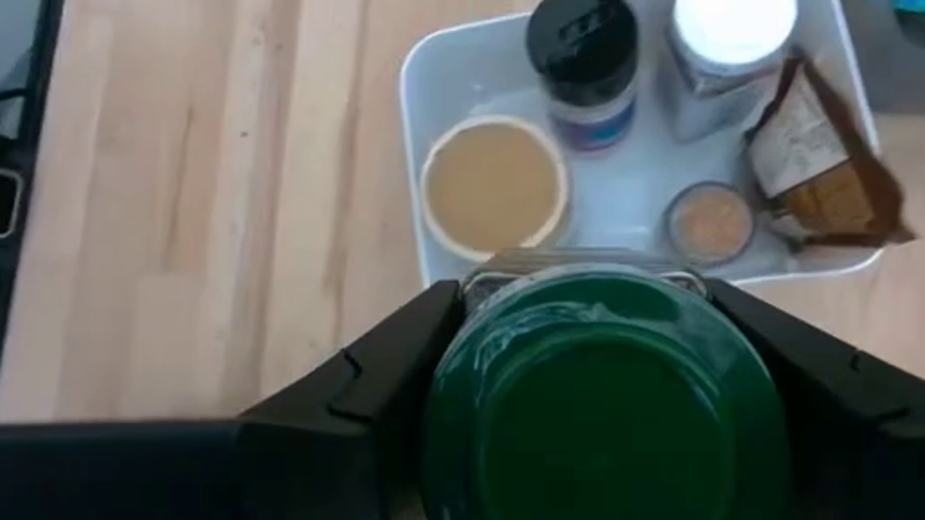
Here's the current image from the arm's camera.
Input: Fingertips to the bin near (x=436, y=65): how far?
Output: 20.5 centimetres.
